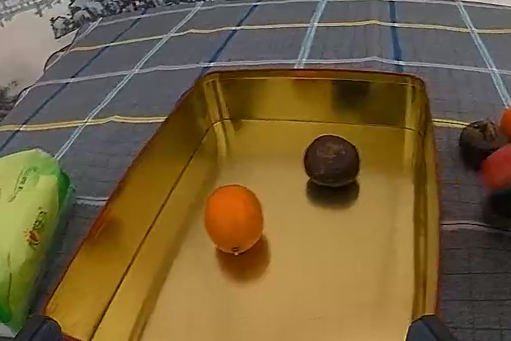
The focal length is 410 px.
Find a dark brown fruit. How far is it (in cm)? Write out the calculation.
Pixel: (331, 160)
Opposite edges: (303, 160), (359, 160)
Apparent span = 359 - 303 = 56 px
True span ≈ 3.7 cm
Depth = focal length * true span / apparent span = 410 * 3.7 / 56 = 27.1 cm
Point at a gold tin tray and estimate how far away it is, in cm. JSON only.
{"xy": [305, 317], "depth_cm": 21.1}
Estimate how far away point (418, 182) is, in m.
0.258
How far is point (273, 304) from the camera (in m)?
0.220
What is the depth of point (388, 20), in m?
0.465
